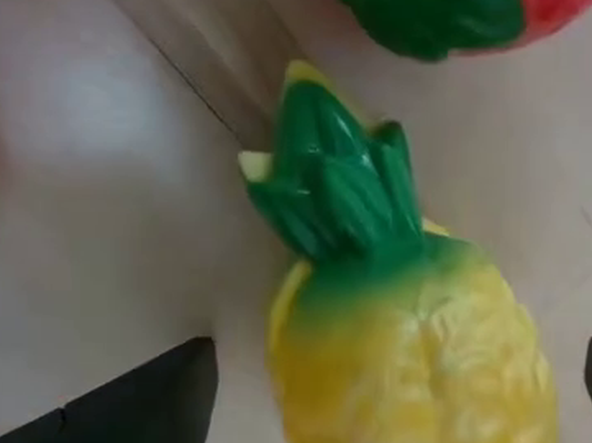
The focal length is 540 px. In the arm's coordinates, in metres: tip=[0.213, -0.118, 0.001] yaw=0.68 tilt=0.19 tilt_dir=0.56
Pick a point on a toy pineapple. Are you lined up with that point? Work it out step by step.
Toy pineapple: pixel (409, 392)
Going straight down, the gripper lands at: (418, 360)
Offset right in the image ≈ -0.010 m
Offset up in the image ≈ 0.015 m (measured parallel to the ground, though from here the point appears below the landing spot)
Image right, in the arm's axes = (cos(yaw), sin(yaw)) = (cos(0.68), sin(0.68)) = (0.778, 0.629)
Image up, in the arm's axes = (-sin(yaw), cos(yaw)) = (-0.629, 0.778)
Move = offset right × image right + offset up × image up = -0.010 × (0.778, 0.629) + 0.015 × (-0.629, 0.778) = (-0.017, 0.005) m
Target = tip + move = (0.213, -0.118) + (-0.017, 0.005) = (0.196, -0.113) m
Distance to move = √((-0.017)² + 0.005²) = 0.018 m
Lined up (within 0.02 m)? 0.018 < 0.02, so yes
